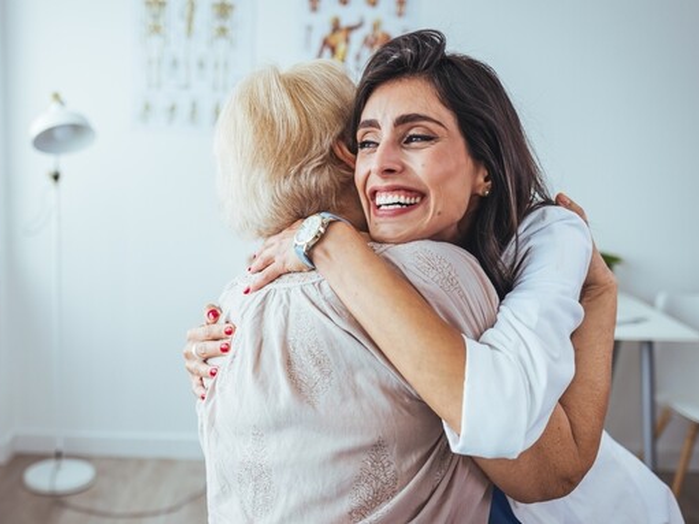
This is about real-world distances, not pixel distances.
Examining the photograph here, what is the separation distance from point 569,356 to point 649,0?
305 centimetres

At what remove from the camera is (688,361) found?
12.4ft

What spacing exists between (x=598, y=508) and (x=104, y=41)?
9.85ft

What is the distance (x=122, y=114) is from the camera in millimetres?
3745

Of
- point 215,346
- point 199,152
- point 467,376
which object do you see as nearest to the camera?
point 467,376

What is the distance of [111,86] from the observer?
373cm

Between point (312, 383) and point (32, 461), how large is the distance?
3106 mm

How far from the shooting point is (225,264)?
12.6 ft

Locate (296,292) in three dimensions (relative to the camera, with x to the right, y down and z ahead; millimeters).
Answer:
(-70, 39, 1162)

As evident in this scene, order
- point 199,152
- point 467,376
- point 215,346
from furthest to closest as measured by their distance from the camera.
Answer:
point 199,152 > point 215,346 > point 467,376

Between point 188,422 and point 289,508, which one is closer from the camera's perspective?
point 289,508

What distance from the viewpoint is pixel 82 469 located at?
370 cm

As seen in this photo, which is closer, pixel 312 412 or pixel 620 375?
pixel 312 412

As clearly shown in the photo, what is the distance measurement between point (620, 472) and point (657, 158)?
2.70m

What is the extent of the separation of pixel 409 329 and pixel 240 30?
2904 millimetres

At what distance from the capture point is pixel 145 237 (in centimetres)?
382

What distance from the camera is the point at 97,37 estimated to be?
371 cm

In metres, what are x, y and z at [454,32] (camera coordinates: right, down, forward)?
(0.44, -0.95, 3.69)

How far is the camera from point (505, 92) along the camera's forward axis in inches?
52.0

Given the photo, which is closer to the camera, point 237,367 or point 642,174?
point 237,367

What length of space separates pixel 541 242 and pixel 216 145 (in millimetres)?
498

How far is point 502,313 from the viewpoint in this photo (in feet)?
3.78

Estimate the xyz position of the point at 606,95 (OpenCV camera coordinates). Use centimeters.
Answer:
(109, -71, 380)
